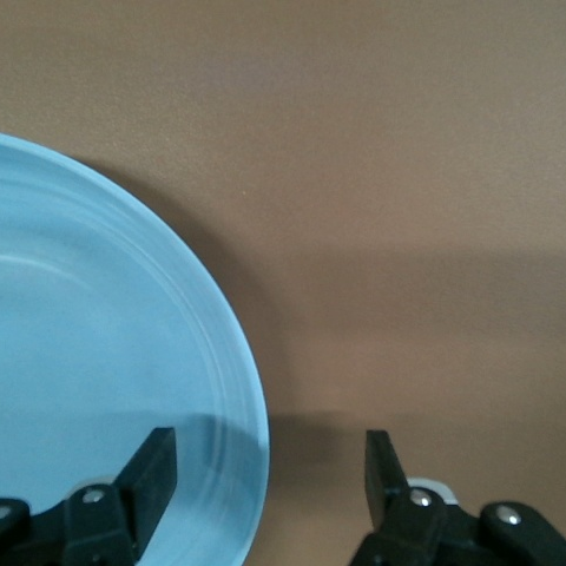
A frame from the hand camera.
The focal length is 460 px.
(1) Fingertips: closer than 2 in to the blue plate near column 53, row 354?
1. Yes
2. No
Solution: 2
